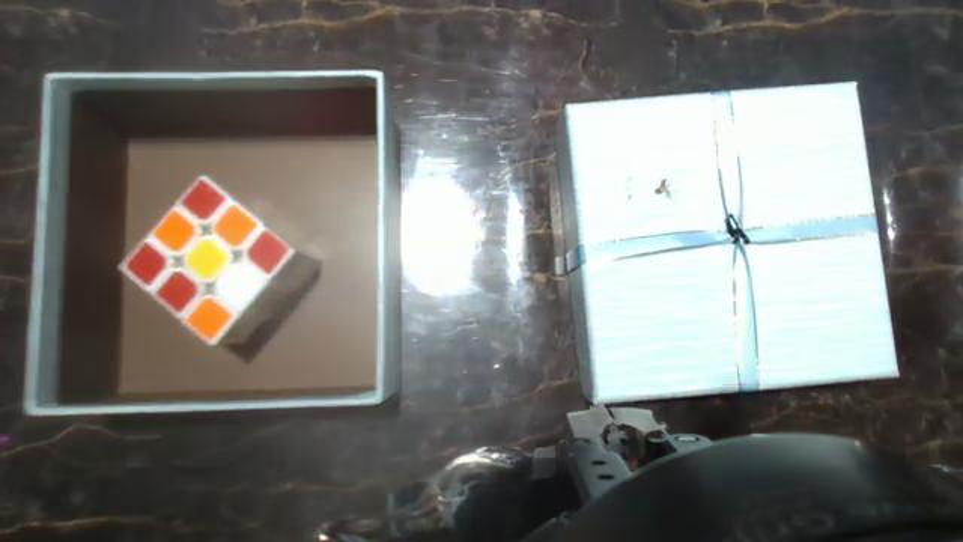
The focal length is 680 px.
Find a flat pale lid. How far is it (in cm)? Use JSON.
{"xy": [723, 240], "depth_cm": 33.8}
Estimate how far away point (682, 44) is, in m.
0.382
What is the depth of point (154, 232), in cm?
30.4
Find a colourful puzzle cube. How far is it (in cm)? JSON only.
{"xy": [209, 259], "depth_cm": 30.3}
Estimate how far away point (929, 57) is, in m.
0.386
